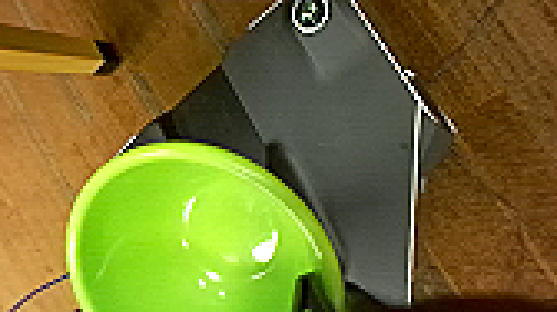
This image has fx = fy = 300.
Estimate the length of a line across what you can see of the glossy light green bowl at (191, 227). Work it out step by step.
True size ≈ 11.6 cm
Edges: (71, 227), (319, 227)
Apparent size = 319 - 71 = 248 px
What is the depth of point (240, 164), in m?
0.13
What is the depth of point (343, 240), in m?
0.44
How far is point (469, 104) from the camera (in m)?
0.64
